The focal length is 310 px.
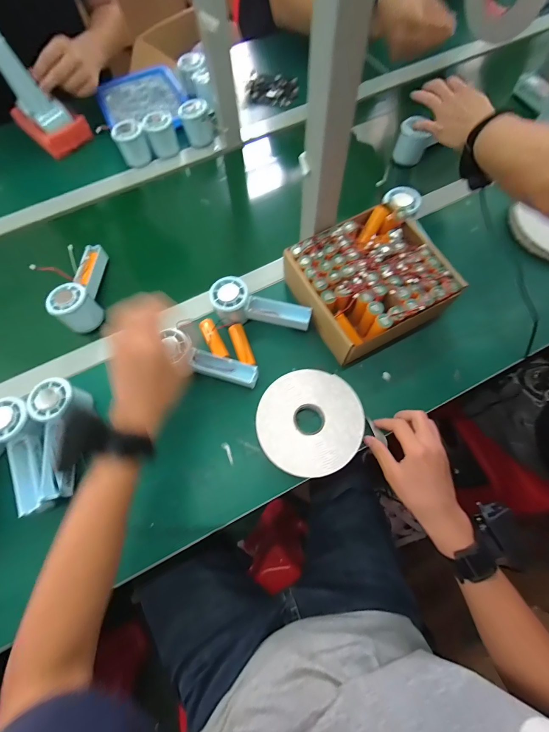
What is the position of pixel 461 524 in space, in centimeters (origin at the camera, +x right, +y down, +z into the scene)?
(21.2, 18.1, 34.7)

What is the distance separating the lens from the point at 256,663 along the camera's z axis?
14.83 inches

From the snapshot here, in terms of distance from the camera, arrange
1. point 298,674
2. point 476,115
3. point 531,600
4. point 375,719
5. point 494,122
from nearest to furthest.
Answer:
point 375,719
point 298,674
point 494,122
point 476,115
point 531,600

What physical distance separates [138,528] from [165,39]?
200.8 cm

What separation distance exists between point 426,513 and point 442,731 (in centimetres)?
17.6

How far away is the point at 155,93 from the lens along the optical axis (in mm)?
686

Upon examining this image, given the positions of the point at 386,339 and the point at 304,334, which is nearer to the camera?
the point at 386,339

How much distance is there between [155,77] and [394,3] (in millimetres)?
517

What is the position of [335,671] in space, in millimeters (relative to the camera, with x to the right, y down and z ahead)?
(69, 344, 344)

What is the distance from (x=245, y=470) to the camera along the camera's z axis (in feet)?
1.37

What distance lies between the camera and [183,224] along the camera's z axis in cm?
100.6

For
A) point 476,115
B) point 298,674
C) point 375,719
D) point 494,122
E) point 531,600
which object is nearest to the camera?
point 375,719

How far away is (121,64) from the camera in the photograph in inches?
56.97

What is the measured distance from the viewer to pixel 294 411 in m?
0.42

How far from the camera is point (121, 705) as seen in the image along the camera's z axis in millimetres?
240

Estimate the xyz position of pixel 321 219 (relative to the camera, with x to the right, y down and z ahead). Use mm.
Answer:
(68, -211, 439)

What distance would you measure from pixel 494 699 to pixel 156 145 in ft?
3.08

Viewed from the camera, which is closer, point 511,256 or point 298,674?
point 298,674

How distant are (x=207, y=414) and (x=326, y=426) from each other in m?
0.17

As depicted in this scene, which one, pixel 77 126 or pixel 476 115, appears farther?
pixel 77 126

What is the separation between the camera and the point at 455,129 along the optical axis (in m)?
0.48

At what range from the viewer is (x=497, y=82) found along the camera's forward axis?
4.038 ft

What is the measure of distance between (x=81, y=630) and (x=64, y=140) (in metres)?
0.83
